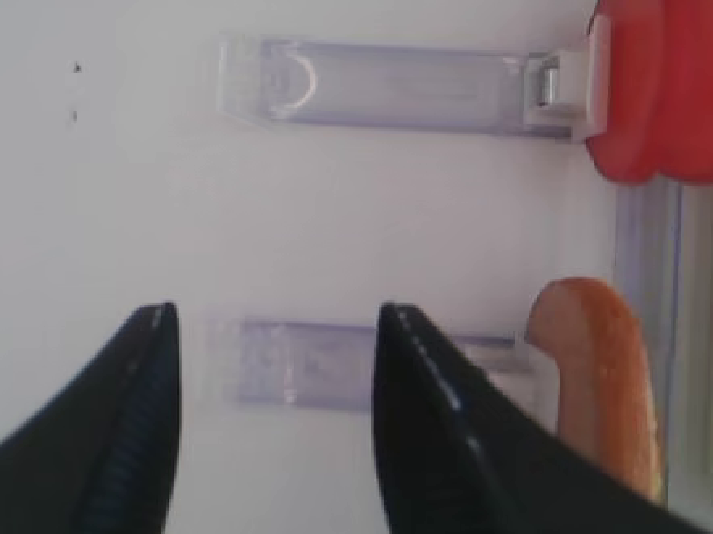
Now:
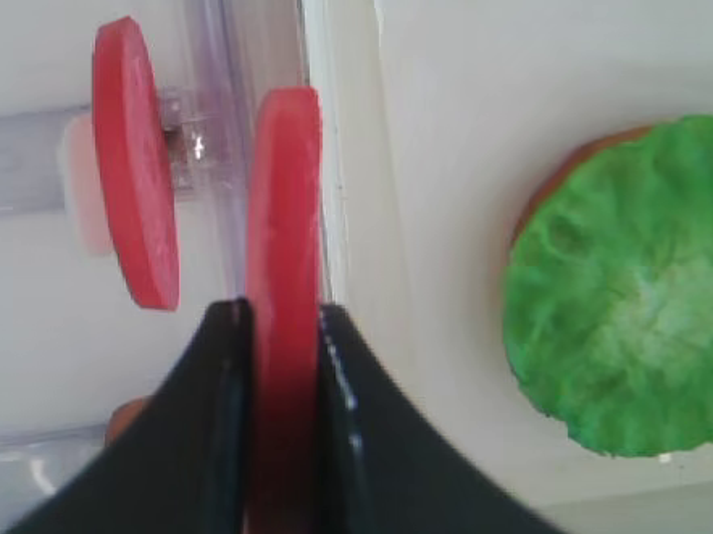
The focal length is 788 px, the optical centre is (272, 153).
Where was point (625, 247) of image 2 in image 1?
out of view
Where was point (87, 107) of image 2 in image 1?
[540, 59]
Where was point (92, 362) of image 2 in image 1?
[491, 276]
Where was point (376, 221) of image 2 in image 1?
out of view
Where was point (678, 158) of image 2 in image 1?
out of view
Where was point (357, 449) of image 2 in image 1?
on the gripper
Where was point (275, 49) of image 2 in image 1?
hidden
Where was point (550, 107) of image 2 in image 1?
out of view
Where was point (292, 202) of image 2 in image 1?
moved
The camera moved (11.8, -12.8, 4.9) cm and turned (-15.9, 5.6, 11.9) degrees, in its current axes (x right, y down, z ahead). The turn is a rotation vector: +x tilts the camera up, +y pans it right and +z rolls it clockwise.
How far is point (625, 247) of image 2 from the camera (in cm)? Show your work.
Match in image 1: out of view, so can't triangulate
Depth by eye ≈ 25.5 cm
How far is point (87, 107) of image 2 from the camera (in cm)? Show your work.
Match in image 1: (540, 59)
Lens distortion: small
Corrected for the turn = (540, 59) rotated by (15.9, -5.6, -11.9) degrees = (426, -219)
Parallax in x = 426 − 87 = 339 px
Pixels from centre = 426 − 272 = 154 px
Depth = (focal length × move right − pixels from centre × move ahead) ÷ parallax = (788 × 11.8 − 154 × 4.9) ÷ 339 = (9298.4 − 754.6) ÷ 339 = 8543.8 ÷ 339 = 25.2 cm
